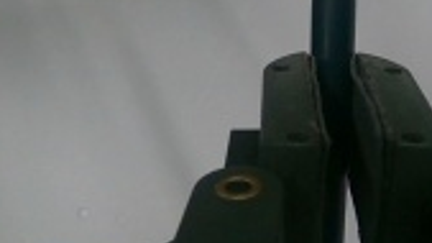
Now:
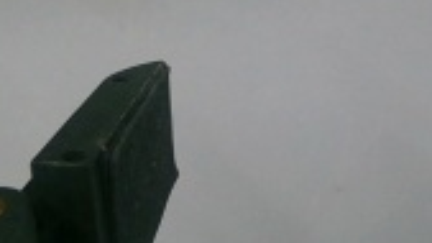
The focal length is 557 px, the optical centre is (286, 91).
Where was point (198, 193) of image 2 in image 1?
out of view
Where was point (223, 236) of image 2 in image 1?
out of view
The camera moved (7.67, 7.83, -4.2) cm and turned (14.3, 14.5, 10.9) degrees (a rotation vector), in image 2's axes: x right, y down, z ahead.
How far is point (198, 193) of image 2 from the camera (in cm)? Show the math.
Same point in image 1: out of view, so can't triangulate
Depth by eye ≈ 17.6 cm
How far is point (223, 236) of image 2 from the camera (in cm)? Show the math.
Same point in image 1: out of view, so can't triangulate
Depth by eye ≈ 16.5 cm
